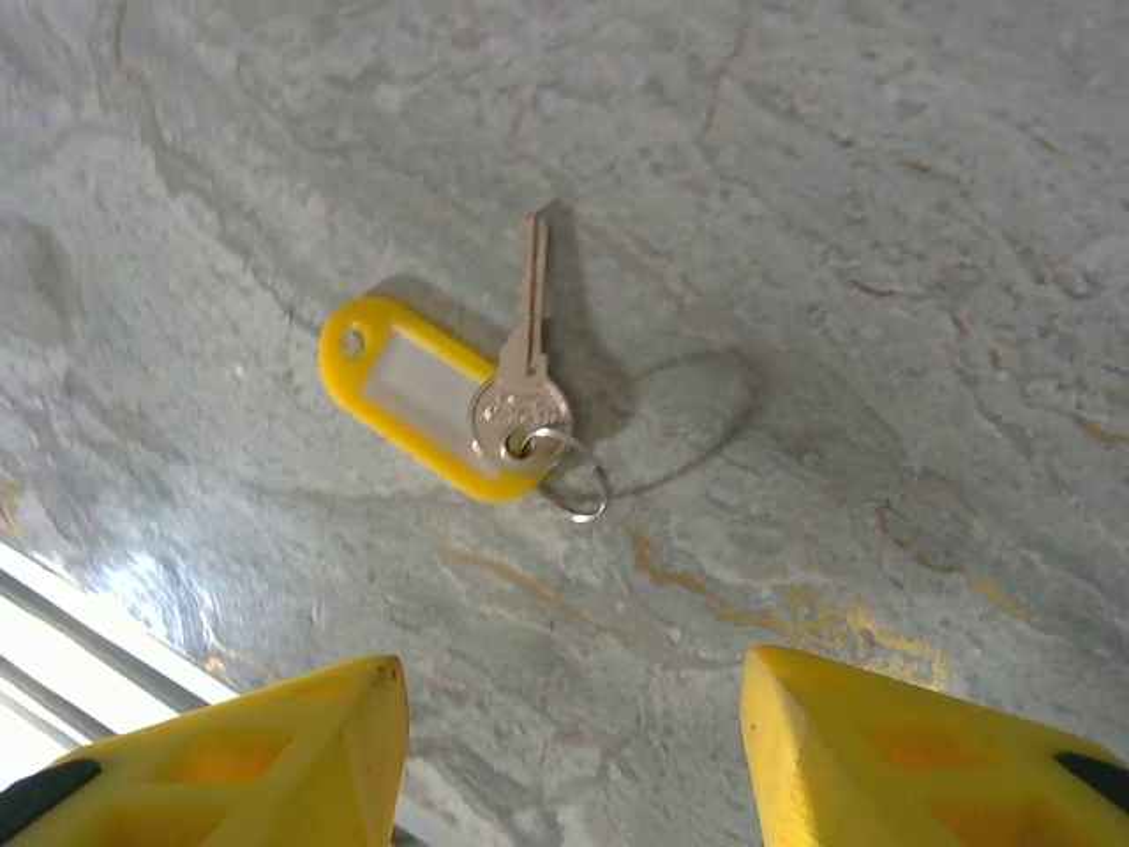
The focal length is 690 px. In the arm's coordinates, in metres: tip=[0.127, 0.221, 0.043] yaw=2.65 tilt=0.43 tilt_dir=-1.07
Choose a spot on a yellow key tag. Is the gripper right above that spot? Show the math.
Yellow key tag: at (394, 369)
Spot straight below the gripper: (634, 590)
Error right in the picture ≈ -0.043 m
Error up in the picture ≈ 0.038 m
Picture right, in the arm's axes = (cos(yaw), sin(yaw)) = (cos(2.65), sin(2.65)) = (-0.882, 0.472)
Picture up, in the arm's axes = (-sin(yaw), cos(yaw)) = (-0.472, -0.882)
Move = error right × picture right + error up × picture up = -0.043 × (-0.882, 0.472) + 0.038 × (-0.472, -0.882) = (0.020, -0.054) m
Goal = tip + move = (0.127, 0.221) + (0.020, -0.054) = (0.147, 0.167) m
Length of the move = √(0.020² + (-0.054)²) = 0.058 m
Lined up (within 0.02 m)? 0.058 ≥ 0.02, so no
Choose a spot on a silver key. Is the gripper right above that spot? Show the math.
Silver key: at (519, 401)
Spot straight below the gripper: (634, 590)
Error right in the picture ≈ -0.019 m
Error up in the picture ≈ 0.033 m
Picture right, in the arm's axes = (cos(yaw), sin(yaw)) = (cos(2.65), sin(2.65)) = (-0.882, 0.472)
Picture up, in the arm's axes = (-sin(yaw), cos(yaw)) = (-0.472, -0.882)
Move = error right × picture right + error up × picture up = -0.019 × (-0.882, 0.472) + 0.033 × (-0.472, -0.882) = (0.001, -0.038) m
Goal = tip + move = (0.127, 0.221) + (0.001, -0.038) = (0.128, 0.183) m
Length of the move = √(0.001² + (-0.038)²) = 0.038 m
Lined up (within 0.02 m)? 0.038 ≥ 0.02, so no
